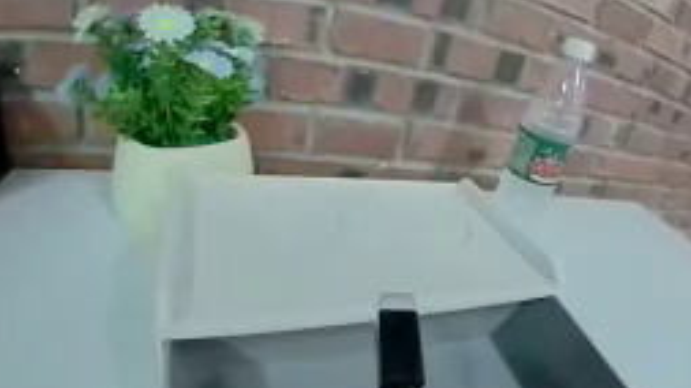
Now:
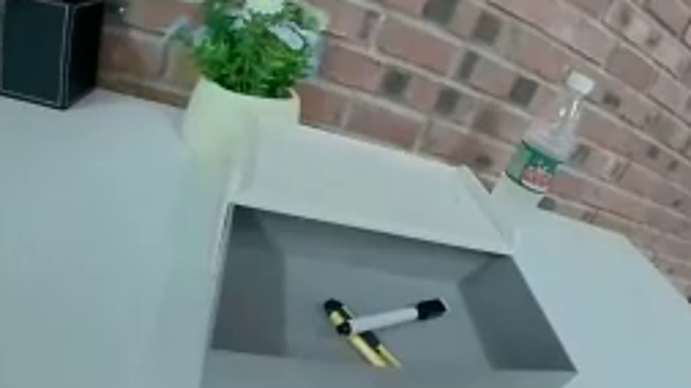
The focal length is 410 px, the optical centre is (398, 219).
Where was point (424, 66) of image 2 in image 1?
[390, 61]
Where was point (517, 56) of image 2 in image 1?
[495, 27]
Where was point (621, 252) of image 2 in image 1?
[642, 225]
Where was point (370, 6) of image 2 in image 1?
[311, 1]
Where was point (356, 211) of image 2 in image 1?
[345, 298]
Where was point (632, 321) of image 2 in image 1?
[680, 311]
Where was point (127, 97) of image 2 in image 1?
[46, 171]
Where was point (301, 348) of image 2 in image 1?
out of view
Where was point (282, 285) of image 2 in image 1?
out of view
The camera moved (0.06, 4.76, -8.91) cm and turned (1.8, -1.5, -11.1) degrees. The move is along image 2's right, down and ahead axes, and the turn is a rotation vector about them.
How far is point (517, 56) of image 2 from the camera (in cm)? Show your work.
In image 1: (495, 27)
Lens distortion: too large to triangulate
Depth ≈ 57.0 cm
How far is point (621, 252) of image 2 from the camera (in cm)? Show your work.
In image 1: (642, 225)
Lens distortion: too large to triangulate
Depth ≈ 70.6 cm
